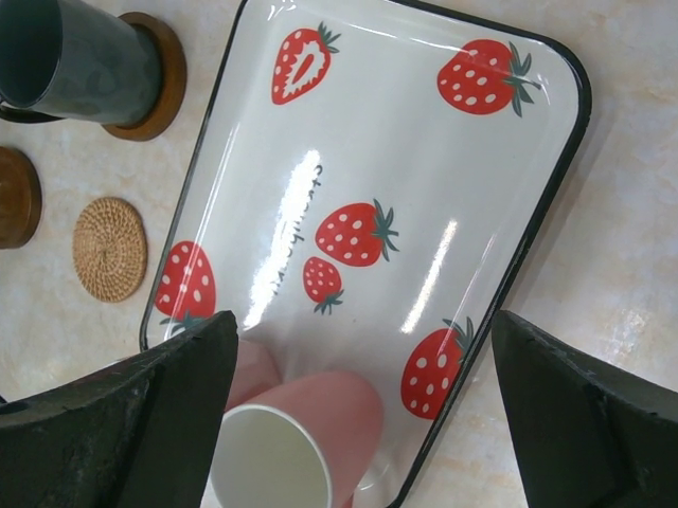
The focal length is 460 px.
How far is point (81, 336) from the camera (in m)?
0.46
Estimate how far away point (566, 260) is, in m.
0.28
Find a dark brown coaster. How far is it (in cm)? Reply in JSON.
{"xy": [3, 184], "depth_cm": 48.0}
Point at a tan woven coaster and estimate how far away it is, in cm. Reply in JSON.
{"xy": [109, 232], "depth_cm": 42.7}
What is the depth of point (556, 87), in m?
0.27
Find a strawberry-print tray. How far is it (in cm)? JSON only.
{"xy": [393, 127], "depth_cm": 31.8}
